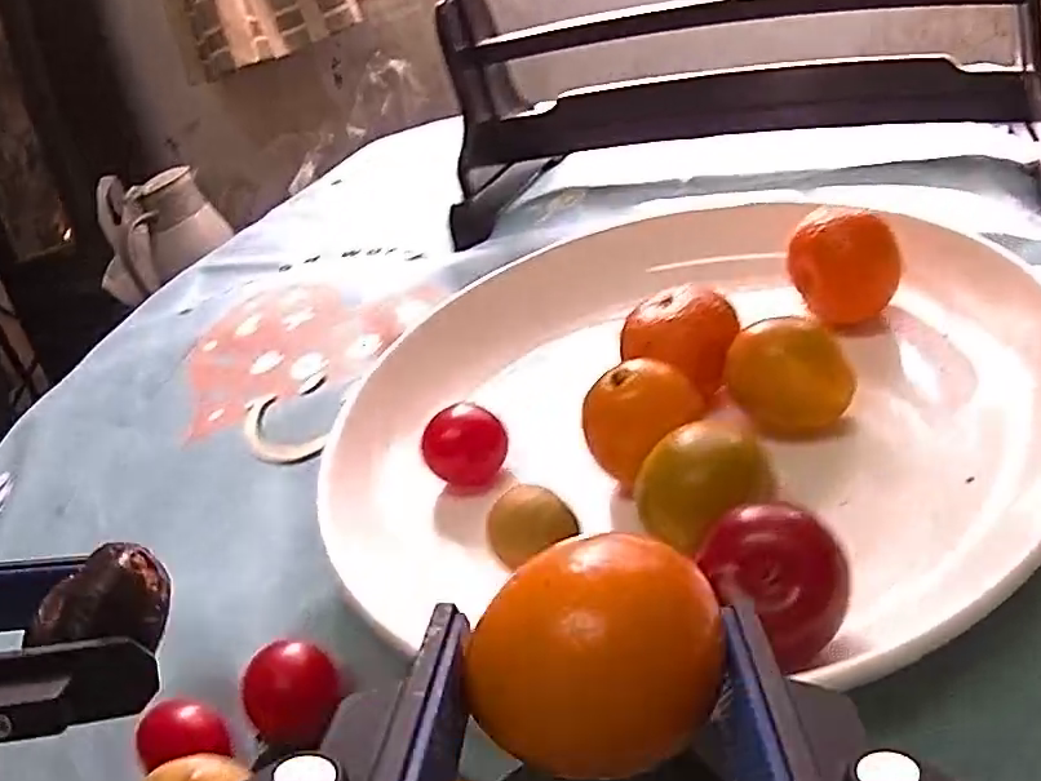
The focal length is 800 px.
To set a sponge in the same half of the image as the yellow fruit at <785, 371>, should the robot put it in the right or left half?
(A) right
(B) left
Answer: (A)
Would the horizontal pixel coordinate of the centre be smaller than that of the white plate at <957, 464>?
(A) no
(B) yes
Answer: (B)
